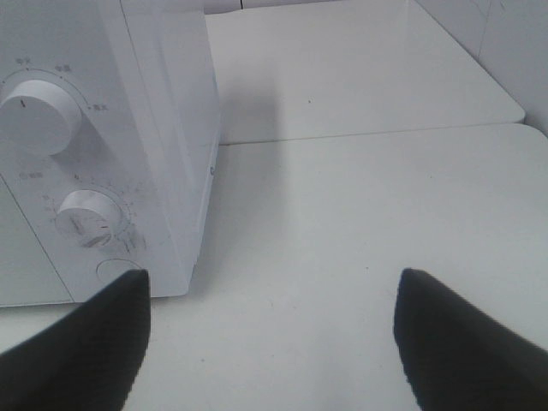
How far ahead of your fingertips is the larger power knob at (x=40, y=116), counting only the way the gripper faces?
That'd be 12.3 centimeters.
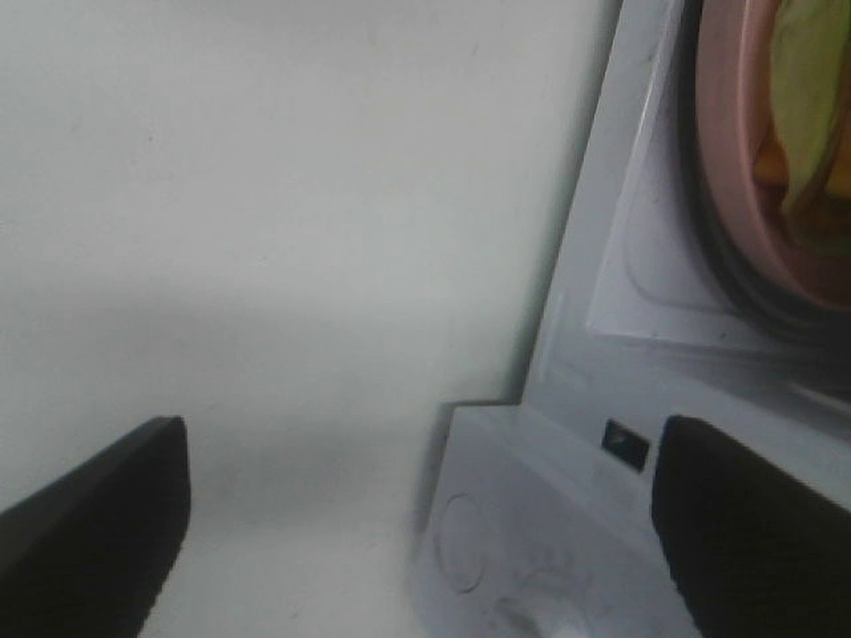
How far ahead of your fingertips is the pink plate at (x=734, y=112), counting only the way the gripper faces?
That'd be 14.6 centimeters.
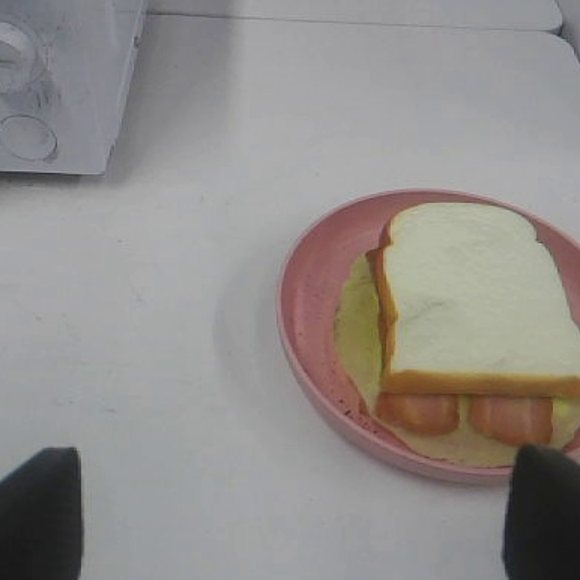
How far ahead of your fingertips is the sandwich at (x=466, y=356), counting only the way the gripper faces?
That'd be 24.5 centimeters.
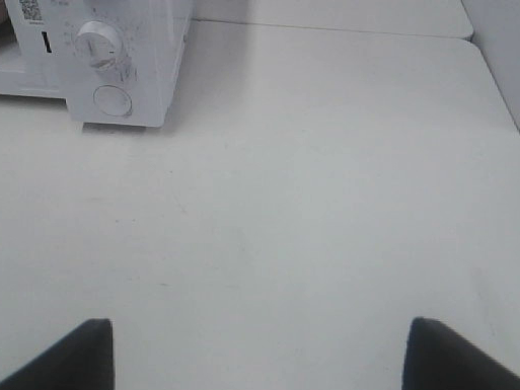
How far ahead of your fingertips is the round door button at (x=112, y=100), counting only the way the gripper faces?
That'd be 40.1 centimeters.
